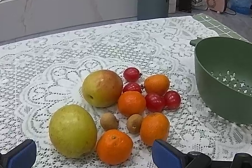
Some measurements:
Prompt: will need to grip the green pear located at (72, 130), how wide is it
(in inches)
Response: 2.5 in

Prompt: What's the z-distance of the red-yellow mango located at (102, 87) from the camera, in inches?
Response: 13.3 in

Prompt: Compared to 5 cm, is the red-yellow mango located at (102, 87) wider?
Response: Yep

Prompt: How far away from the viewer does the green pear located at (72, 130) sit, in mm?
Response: 269 mm

